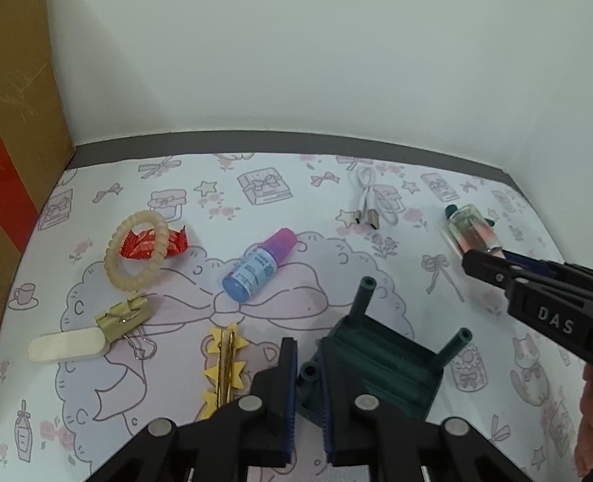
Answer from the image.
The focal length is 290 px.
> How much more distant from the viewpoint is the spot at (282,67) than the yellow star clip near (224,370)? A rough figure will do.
~108 mm.
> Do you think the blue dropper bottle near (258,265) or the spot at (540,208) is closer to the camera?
The blue dropper bottle near (258,265).
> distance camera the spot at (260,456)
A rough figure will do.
~60 mm.
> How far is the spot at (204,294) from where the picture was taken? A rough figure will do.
~171 mm.
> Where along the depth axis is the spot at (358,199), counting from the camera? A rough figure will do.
~249 mm.
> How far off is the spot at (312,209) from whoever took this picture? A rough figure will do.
~231 mm.
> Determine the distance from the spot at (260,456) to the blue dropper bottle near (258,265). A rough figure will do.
~117 mm.
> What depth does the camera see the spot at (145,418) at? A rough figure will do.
~118 mm.
